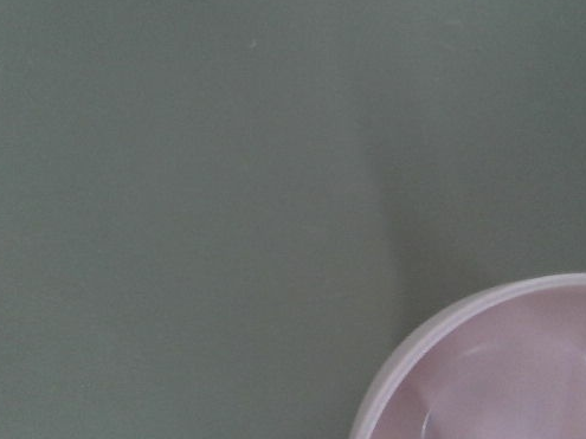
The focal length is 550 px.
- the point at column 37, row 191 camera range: 21 centimetres.
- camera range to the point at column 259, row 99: 22 centimetres.
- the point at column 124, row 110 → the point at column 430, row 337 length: 15 centimetres.
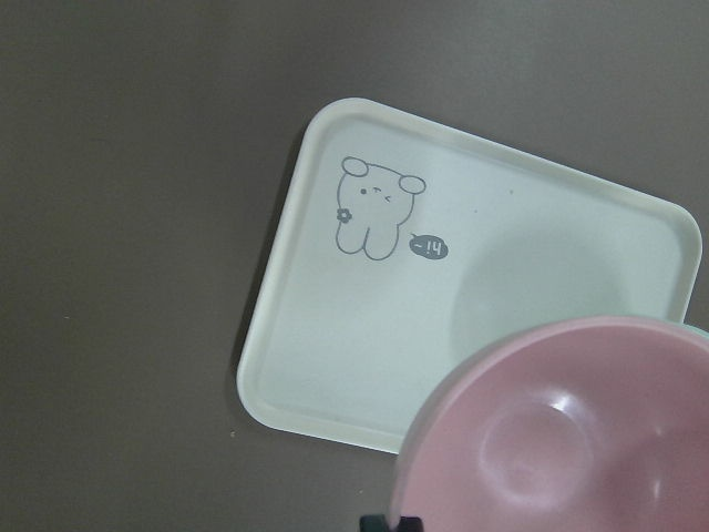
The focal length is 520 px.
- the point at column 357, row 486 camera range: 35 centimetres.
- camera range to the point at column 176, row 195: 32 centimetres.
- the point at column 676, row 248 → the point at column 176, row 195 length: 36 centimetres.
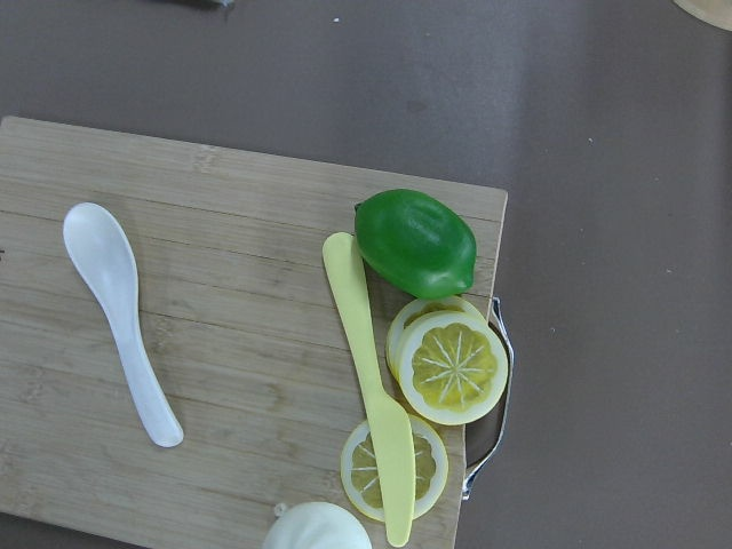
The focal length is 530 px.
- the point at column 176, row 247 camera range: 32 centimetres.
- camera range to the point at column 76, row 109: 36 centimetres.
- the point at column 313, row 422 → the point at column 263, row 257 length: 10 centimetres.
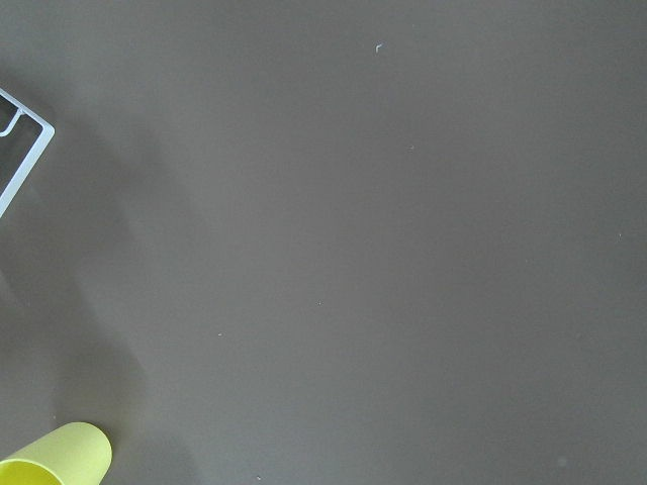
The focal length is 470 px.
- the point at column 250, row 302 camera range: 40 centimetres.
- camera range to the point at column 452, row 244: 39 centimetres.
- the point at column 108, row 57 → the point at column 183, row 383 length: 28 centimetres.
